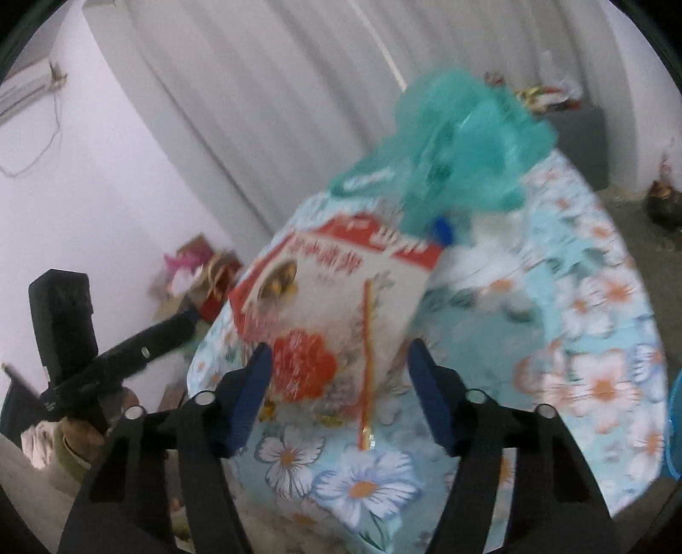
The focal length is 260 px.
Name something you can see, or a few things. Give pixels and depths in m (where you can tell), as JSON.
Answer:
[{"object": "teal bag", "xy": [460, 144], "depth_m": 0.189}, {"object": "grey cabinet", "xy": [584, 137]}]

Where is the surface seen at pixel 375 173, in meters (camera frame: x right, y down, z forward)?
(0.049, -0.143, 0.321)

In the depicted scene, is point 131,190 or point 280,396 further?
point 131,190

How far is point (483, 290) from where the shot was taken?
0.21m

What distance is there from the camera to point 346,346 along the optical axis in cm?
22.0

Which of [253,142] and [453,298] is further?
[253,142]

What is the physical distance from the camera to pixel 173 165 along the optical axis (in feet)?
3.37

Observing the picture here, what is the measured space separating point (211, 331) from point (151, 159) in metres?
1.17

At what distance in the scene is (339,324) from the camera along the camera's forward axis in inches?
9.02

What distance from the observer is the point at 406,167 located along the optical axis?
0.990 ft

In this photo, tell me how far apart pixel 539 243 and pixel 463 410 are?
24.6cm

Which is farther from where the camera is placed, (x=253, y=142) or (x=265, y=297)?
(x=253, y=142)

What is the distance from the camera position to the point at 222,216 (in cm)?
130.4

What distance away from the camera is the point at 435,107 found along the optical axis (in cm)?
19.2

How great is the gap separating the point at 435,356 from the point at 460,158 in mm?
172

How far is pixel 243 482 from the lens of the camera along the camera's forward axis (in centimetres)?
18.7

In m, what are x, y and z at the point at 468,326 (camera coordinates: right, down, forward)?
(0.110, 0.037, 0.200)

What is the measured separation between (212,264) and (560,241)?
4.448ft
